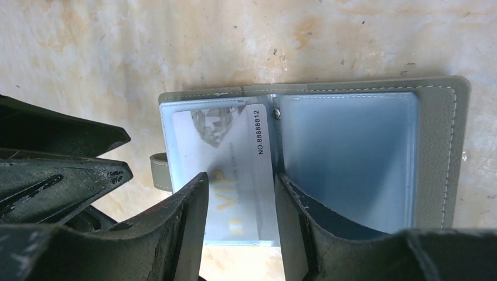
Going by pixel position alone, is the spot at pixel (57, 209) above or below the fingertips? below
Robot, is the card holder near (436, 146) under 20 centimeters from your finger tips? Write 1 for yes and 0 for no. 1
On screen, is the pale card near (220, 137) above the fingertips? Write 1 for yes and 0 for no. 1
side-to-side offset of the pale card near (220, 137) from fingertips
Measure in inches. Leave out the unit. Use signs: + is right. -0.5
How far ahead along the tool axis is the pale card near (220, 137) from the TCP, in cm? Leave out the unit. 1.1
